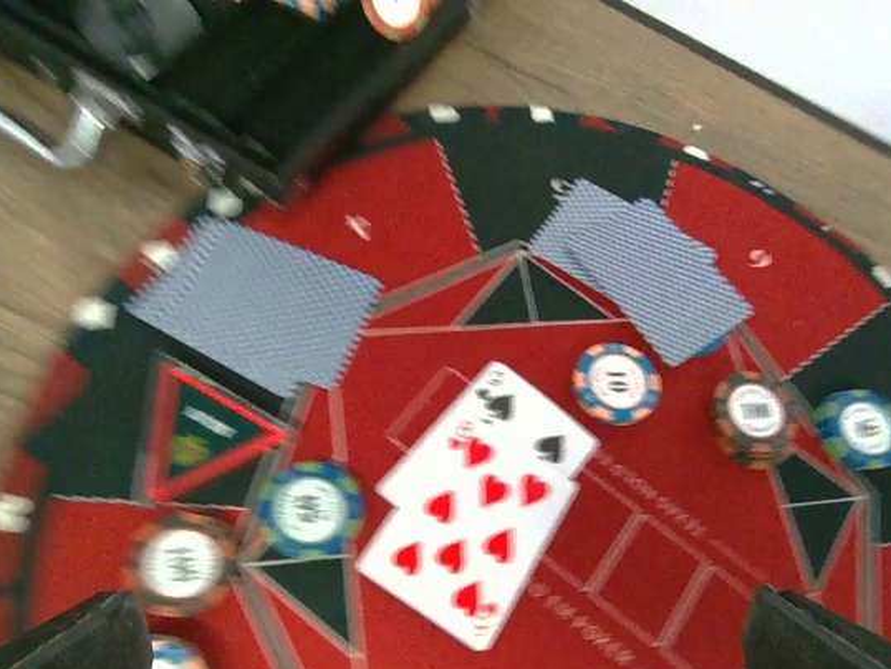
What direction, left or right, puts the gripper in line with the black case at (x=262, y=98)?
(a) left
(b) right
(a)

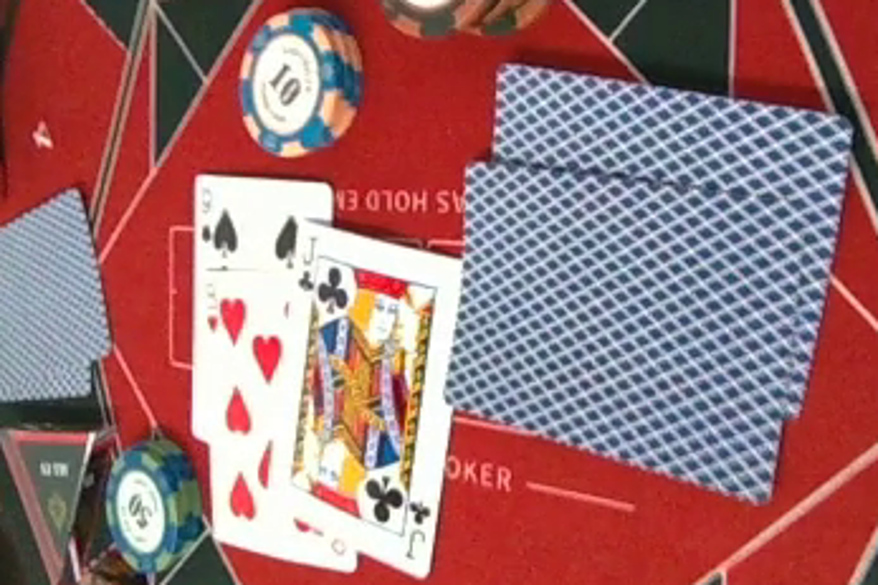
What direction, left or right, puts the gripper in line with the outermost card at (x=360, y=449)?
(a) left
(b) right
(a)

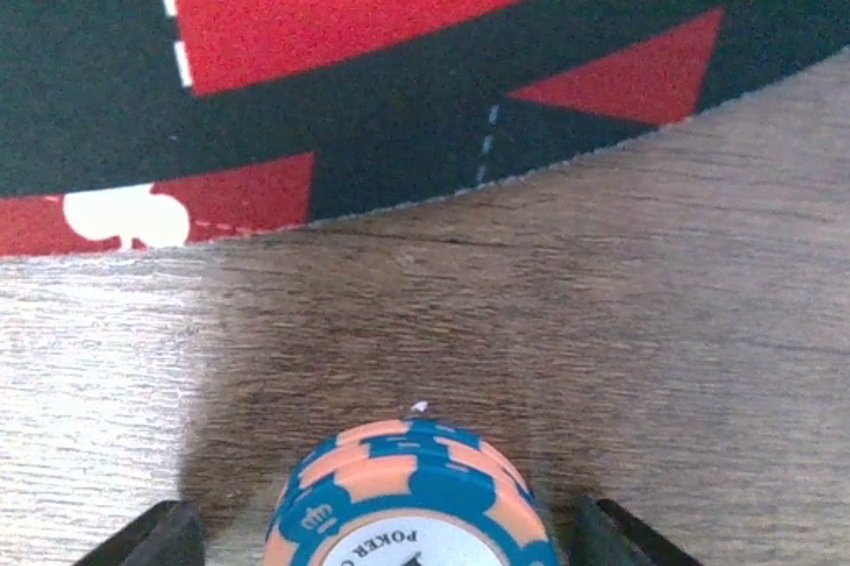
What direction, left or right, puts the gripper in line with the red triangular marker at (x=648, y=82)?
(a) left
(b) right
(b)

